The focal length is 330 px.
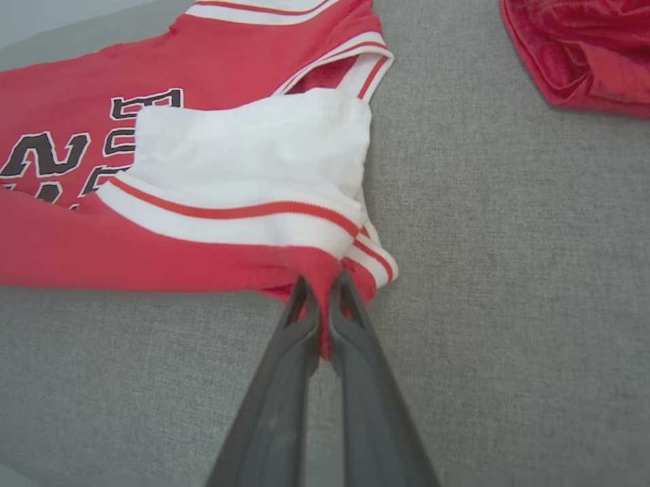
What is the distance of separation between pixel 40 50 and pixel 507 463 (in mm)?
574

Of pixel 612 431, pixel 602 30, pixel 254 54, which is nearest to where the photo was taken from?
pixel 612 431

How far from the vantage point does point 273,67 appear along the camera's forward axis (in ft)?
0.688

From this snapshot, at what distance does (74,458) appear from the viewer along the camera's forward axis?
0.172 meters

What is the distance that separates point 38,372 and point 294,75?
0.224 metres

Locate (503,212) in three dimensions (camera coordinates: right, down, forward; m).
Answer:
(0.078, -0.013, 0.144)

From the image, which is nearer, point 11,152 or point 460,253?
point 460,253

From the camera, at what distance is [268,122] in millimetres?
175

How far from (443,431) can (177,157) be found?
18.1cm

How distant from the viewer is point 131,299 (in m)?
0.178

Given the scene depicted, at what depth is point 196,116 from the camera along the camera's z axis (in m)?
0.190

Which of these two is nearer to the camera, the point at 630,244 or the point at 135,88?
the point at 630,244

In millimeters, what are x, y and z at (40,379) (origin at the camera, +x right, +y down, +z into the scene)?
(-159, 76, 186)

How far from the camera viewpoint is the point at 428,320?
134mm

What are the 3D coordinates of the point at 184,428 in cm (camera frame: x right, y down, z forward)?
(-6.5, 8.6, 15.5)

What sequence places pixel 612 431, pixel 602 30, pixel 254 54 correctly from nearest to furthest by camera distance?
pixel 612 431 < pixel 602 30 < pixel 254 54

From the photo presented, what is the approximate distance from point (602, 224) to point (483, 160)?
56mm

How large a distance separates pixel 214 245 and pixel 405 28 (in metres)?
0.185

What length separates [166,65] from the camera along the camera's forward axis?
0.800 feet

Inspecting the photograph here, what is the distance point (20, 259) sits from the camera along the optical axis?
0.181 metres

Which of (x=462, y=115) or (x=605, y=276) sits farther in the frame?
(x=462, y=115)

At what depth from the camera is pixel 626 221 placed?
130 mm

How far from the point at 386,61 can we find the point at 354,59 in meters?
0.019
